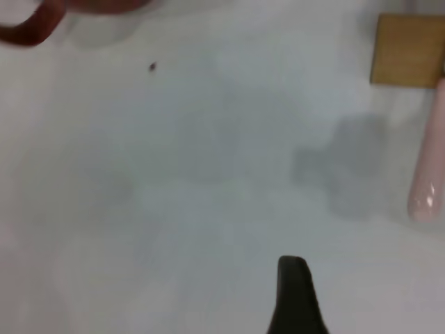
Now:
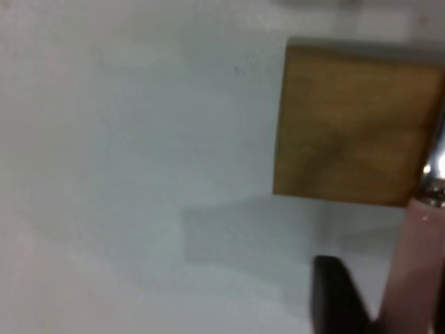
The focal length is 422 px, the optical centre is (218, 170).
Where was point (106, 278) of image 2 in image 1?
[244, 188]
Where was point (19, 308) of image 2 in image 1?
[185, 210]
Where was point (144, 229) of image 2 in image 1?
[273, 153]
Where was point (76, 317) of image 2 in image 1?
[221, 216]
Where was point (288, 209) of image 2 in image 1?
[369, 137]
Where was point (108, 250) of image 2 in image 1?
[248, 168]
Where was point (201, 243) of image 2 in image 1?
[309, 162]
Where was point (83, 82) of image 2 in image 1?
[245, 59]
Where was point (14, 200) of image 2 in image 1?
[194, 135]
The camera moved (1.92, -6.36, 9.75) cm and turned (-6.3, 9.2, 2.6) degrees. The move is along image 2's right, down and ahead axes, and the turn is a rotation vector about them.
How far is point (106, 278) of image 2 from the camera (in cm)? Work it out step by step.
In image 1: (244, 188)
Lens distortion: small
Corrected for the turn = (244, 188) rotated by (6.3, -9.2, -2.6) degrees = (176, 142)
Parallax in y = 142 - 278 = -136 px
Pixels from centre = 142 - 170 = -28 px
Depth = (focal length * move down - pixels from centre * move ahead) / parallax = (422 * (-6.36) - (-28) * 9.75) / (-136) = (-2683.92 - (-273)) / (-136) = -2410.92 / (-136) = 17.7 cm
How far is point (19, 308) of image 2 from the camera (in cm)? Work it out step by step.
In image 1: (185, 210)
Lens distortion: small
Corrected for the turn = (185, 210) rotated by (6.3, -9.2, -2.6) degrees = (116, 167)
Parallax in y = 167 - 308 = -141 px
Pixels from centre = 167 - 170 = -3 px
Depth = (focal length * move down - pixels from centre * move ahead) / parallax = (422 * (-6.36) - (-3) * 9.75) / (-141) = (-2683.92 - (-29.25)) / (-141) = -2654.67 / (-141) = 18.8 cm
